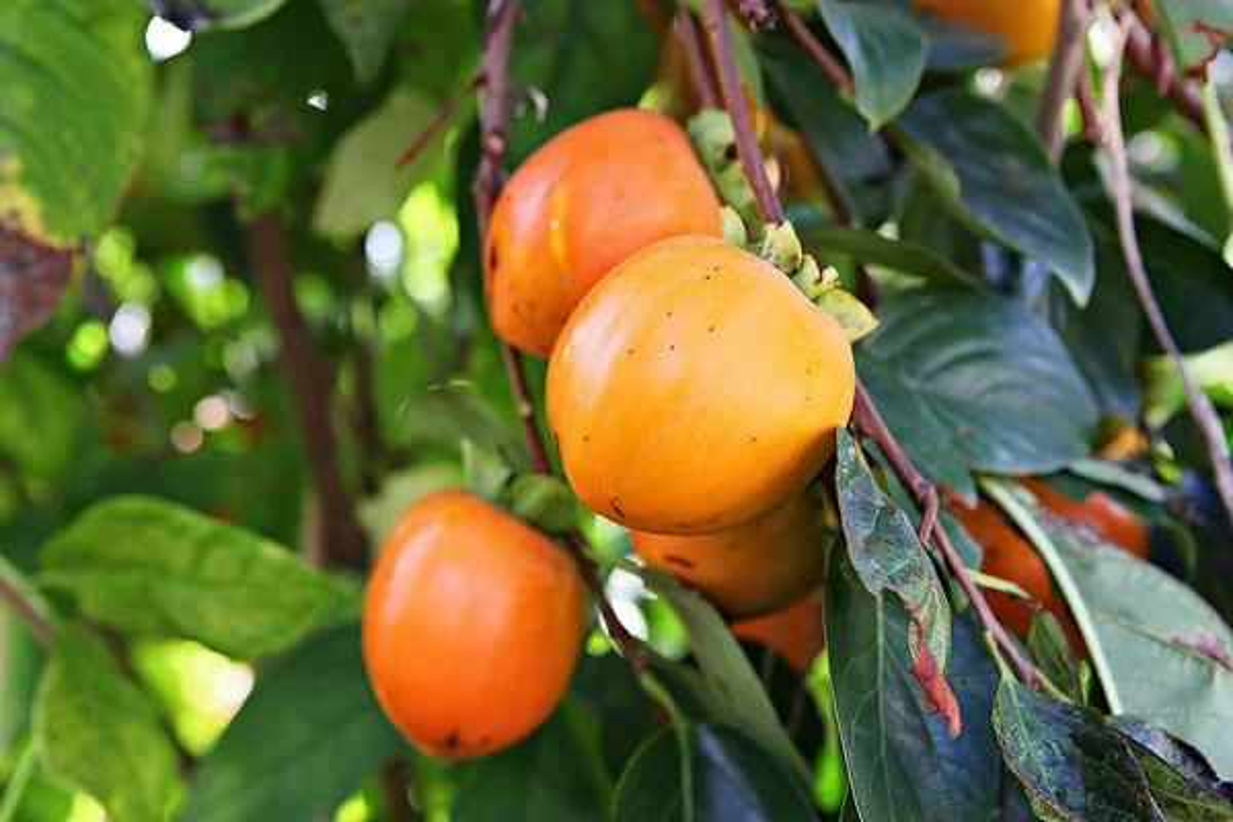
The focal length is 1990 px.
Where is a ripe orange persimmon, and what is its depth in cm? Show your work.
Pixel: (695, 389)
Edges: (564, 463), (827, 315)
Apparent span = √((827 − 564)² + (463 − 315)²) = 302 px
Actual span ≈ 6.8 cm
Depth = focal length × actual span ÷ apparent span = 1990 × 6.8 ÷ 302 = 44.8 cm
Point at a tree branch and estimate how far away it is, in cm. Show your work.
Pixel: (307, 387)
Edges: (262, 214), (352, 568)
Apparent span = √((352 − 262)² + (568 − 214)²) = 365 px
Actual span ≈ 14.4 cm
Depth = focal length × actual span ÷ apparent span = 1990 × 14.4 ÷ 365 = 78.5 cm
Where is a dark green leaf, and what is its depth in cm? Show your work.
Pixel: (185, 576)
Edges: (46, 547), (338, 605)
Apparent span = √((338 − 46)² + (605 − 547)²) = 298 px
Actual span ≈ 9.4 cm
Depth = focal length × actual span ÷ apparent span = 1990 × 9.4 ÷ 298 = 62.8 cm
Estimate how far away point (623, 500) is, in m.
0.455
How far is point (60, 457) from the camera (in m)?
0.838
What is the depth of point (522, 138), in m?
0.599
